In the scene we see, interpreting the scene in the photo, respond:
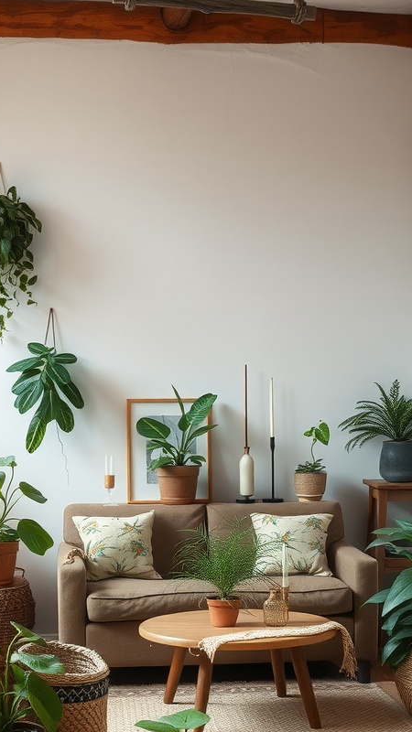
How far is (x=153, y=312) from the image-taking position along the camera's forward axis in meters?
5.23

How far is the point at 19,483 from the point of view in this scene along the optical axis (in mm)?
4910

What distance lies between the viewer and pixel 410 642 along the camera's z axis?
3786mm

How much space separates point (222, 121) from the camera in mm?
5303

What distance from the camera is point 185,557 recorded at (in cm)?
479

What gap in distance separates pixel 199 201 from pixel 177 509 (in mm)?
1728

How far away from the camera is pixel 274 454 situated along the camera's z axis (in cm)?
525

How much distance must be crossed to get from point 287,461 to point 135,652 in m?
1.52

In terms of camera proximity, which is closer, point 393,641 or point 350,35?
point 393,641

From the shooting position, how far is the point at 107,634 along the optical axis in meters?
4.24

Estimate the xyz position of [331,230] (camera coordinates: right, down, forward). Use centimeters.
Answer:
(72, -78, 536)

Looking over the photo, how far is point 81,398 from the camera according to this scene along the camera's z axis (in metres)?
5.06

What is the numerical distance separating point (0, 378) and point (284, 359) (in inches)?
62.5

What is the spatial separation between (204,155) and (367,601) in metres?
2.67

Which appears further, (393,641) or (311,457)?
(311,457)

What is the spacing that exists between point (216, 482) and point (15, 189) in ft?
6.42

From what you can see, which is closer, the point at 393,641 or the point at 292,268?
the point at 393,641

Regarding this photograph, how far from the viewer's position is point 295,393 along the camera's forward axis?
5.29 meters

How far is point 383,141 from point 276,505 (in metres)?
2.20

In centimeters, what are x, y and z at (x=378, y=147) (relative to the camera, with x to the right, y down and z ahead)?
(100, -126, 541)

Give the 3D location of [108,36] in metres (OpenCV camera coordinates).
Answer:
(-0.54, -1.82, 5.20)
